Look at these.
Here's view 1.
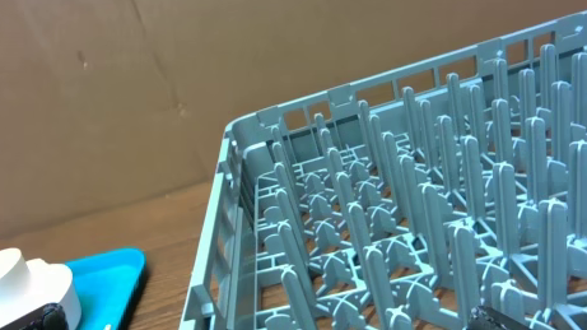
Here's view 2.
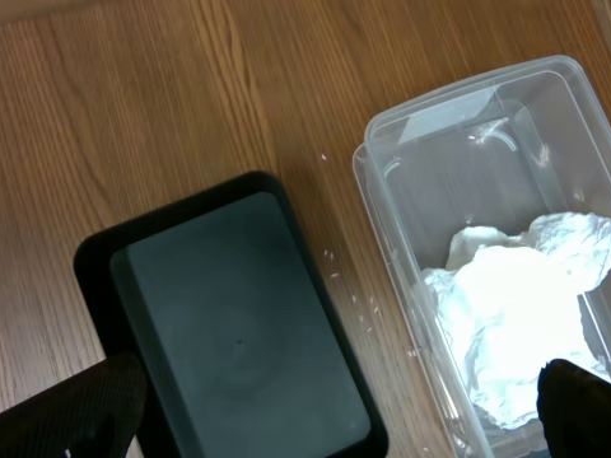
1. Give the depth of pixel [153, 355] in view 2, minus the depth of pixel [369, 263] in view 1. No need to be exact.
159 millimetres
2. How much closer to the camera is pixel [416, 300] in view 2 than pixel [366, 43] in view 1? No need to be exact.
236 millimetres
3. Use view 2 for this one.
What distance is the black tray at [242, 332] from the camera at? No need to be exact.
Roughly 390 millimetres
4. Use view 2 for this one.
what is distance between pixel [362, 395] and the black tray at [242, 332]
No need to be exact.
Roughly 125 millimetres
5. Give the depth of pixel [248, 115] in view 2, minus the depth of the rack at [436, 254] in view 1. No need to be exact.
103 millimetres
